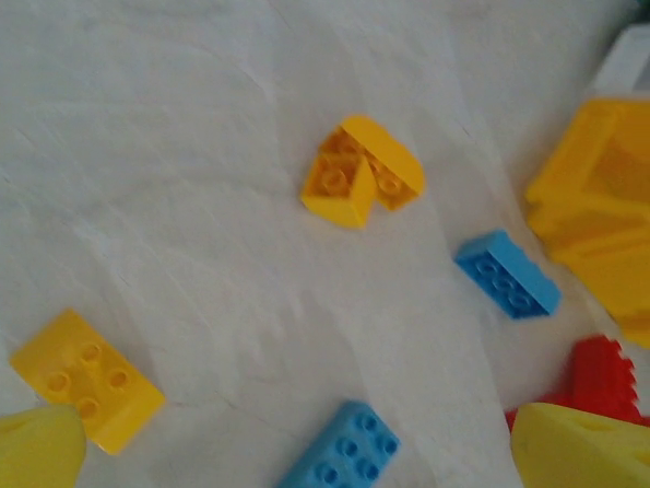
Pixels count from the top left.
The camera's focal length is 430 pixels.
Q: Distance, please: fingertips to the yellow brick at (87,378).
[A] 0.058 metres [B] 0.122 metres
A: B
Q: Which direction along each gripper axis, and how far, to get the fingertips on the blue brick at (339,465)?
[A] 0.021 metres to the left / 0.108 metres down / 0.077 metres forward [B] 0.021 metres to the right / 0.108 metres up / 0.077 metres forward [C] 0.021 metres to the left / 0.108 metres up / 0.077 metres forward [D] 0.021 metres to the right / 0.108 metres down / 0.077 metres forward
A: D
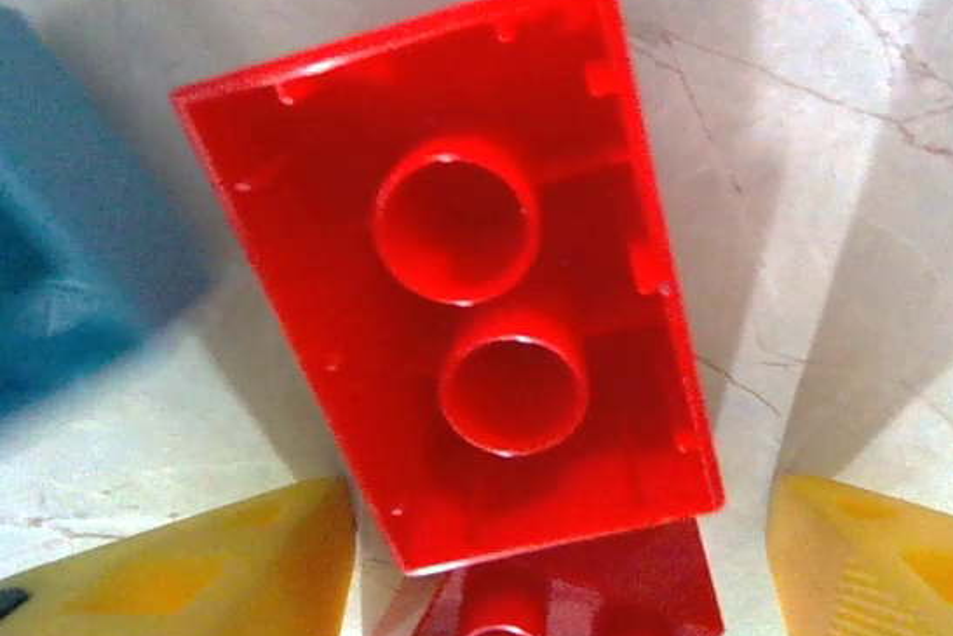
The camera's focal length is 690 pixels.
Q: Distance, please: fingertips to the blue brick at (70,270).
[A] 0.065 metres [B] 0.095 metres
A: A
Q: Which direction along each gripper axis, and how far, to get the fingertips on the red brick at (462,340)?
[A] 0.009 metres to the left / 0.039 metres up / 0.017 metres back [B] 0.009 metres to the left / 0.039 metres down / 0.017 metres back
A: A
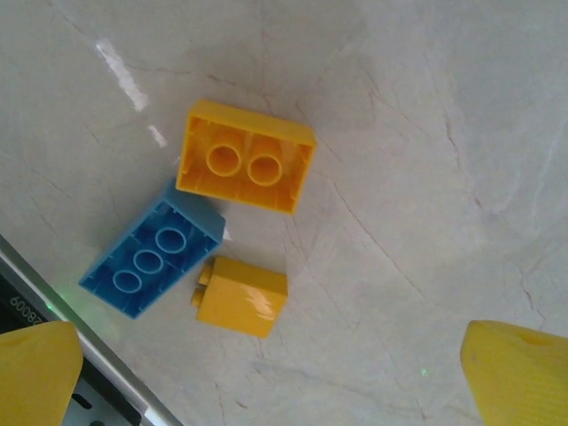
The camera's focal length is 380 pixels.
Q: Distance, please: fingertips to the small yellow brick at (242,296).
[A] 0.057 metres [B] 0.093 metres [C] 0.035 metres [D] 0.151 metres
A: B
